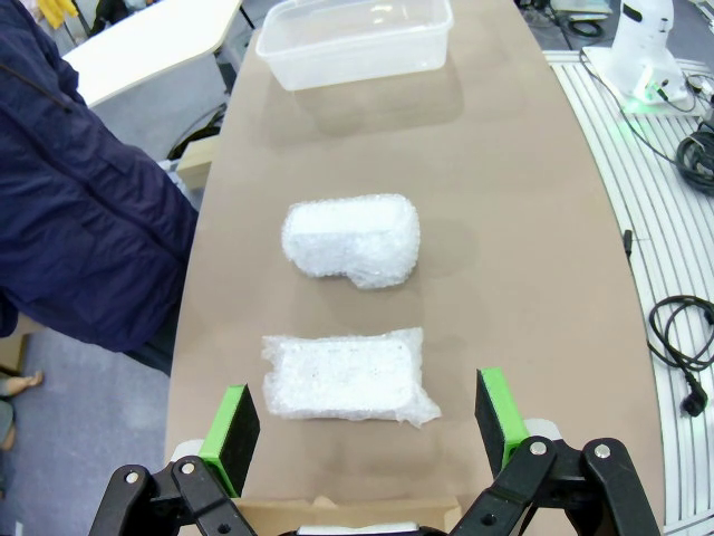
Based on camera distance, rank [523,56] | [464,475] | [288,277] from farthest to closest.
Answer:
[523,56] > [288,277] > [464,475]

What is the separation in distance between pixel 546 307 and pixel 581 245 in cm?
10.1

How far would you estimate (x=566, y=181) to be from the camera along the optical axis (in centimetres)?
49.9

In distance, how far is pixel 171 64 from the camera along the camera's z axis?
845mm

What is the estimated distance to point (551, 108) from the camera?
55.6cm

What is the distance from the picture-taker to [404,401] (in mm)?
373

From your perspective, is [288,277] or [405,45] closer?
[288,277]

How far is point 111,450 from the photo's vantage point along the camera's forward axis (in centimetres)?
145.3

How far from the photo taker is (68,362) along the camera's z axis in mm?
1687

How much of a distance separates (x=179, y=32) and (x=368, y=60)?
0.704 meters

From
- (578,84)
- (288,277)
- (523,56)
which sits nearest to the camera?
(288,277)

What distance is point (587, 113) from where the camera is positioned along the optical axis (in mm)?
707

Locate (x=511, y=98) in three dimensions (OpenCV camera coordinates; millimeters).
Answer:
(242, -282, 578)

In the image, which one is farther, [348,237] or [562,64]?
[562,64]

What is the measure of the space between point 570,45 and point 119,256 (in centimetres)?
247.4

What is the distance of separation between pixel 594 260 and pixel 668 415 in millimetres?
285

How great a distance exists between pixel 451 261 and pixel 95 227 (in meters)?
0.490

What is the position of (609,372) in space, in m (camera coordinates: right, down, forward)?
(0.281, 0.110, 0.388)

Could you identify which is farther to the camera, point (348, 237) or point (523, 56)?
point (523, 56)

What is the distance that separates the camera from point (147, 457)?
4.644 feet

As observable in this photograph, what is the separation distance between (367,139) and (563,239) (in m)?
0.320

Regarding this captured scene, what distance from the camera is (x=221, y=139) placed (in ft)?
2.180

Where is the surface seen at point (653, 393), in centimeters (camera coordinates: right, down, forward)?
(33.5, 13.6, 36.5)
